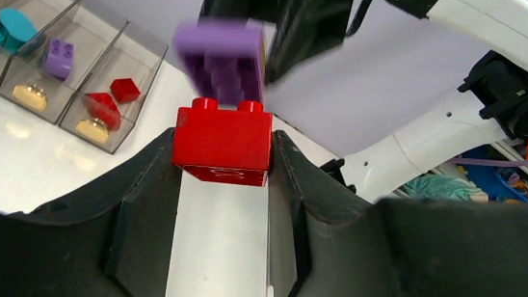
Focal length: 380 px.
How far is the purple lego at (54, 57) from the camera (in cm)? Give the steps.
Actual span ≈ 3.5 cm
Edge pixels: (45, 55), (72, 63)
Span in the image = sqrt((72 - 45)^2 + (63 - 55)^2) = 28 px
Distance from the camera = focal length * actual span / span in the image = 380 * 3.5 / 28 = 47.5 cm
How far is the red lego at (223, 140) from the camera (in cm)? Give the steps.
Actual span ≈ 3.1 cm
Edge pixels: (175, 136), (270, 145)
Span in the image = sqrt((270 - 175)^2 + (145 - 136)^2) = 95 px
Distance from the camera = focal length * actual span / span in the image = 380 * 3.1 / 95 = 12.4 cm
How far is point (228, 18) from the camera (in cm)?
19.4
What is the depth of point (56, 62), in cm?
49.8
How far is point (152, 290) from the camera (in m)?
0.101
